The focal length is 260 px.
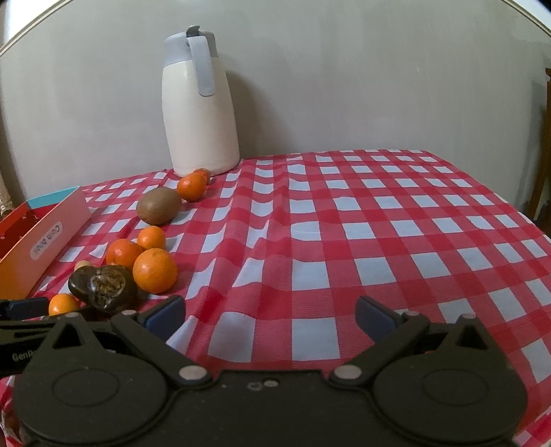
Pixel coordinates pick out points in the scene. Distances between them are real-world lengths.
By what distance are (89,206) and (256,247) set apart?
1.227ft

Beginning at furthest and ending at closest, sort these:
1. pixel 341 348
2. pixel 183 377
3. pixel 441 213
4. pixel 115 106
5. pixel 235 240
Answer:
pixel 115 106
pixel 441 213
pixel 235 240
pixel 341 348
pixel 183 377

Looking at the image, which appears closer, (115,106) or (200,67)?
(200,67)

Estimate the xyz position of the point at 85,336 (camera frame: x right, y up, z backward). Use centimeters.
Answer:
(-5.7, -3.3, -5.8)

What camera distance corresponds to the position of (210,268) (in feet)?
0.702

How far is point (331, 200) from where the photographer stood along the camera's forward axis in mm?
330

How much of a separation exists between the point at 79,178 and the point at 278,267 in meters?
0.662

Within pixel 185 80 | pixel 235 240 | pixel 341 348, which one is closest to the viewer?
pixel 341 348

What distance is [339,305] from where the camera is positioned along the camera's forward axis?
0.597 ft

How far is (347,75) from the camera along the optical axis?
486mm

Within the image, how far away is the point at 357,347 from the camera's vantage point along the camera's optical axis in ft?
0.487

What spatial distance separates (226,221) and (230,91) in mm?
354

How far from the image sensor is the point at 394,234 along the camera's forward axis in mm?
255

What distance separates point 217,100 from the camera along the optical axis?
1.295ft

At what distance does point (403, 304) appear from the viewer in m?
0.173

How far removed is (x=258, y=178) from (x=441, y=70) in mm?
529

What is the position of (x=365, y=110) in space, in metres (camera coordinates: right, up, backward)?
(0.201, 0.254, -0.523)

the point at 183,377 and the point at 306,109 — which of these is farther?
the point at 306,109

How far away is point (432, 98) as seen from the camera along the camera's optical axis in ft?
1.643

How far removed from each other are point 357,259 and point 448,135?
55.6 centimetres

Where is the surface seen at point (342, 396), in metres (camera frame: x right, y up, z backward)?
(0.015, -0.038, -0.047)

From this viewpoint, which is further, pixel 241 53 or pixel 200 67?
pixel 241 53

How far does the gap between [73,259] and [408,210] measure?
42.7 centimetres
